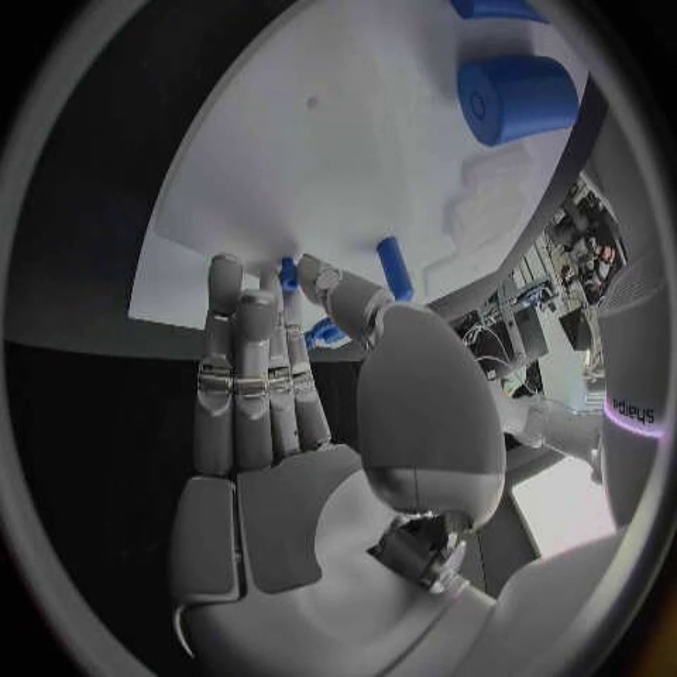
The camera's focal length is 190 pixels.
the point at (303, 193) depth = 81mm
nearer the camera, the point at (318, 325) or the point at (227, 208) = the point at (227, 208)
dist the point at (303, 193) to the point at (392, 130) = 48mm
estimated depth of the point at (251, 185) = 68mm
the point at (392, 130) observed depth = 63mm
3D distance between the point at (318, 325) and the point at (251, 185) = 205mm
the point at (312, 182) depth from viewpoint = 77mm
